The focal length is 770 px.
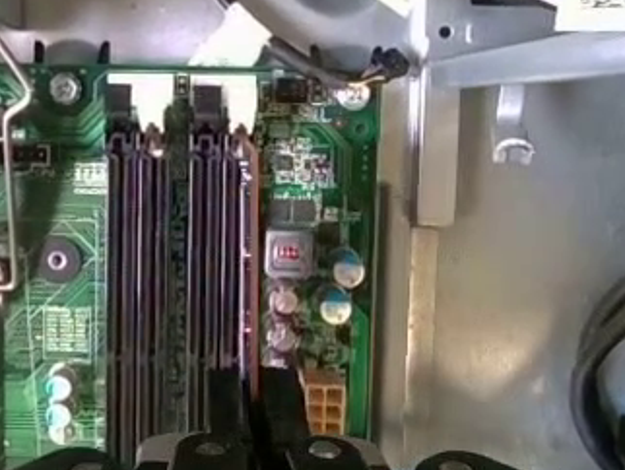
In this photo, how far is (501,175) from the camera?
219mm

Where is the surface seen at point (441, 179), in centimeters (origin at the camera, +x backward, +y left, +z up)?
(-20.5, -3.3, 1.5)

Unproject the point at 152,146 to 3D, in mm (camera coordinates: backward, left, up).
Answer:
(-181, 39, 21)

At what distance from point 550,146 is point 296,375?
107 millimetres

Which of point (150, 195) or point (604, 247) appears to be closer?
point (150, 195)

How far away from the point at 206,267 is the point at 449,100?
2.96 inches

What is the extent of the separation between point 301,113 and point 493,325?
0.271ft

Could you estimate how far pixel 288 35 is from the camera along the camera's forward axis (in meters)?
0.197

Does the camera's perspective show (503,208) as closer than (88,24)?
No

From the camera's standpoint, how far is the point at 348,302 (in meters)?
0.194

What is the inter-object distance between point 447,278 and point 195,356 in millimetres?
74

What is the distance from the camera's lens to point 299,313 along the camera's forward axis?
193 millimetres

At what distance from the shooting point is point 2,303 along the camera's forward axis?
189mm

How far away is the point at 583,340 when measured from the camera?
22.6 centimetres

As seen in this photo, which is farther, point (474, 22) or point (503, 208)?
point (503, 208)

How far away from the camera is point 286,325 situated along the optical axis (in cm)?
19.0

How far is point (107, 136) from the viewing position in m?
0.173

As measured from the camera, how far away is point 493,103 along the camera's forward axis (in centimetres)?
21.3

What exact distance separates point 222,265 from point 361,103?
5.3cm

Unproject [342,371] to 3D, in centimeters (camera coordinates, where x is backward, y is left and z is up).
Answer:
(-20.2, -0.7, -3.4)

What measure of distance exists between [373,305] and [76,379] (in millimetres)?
79
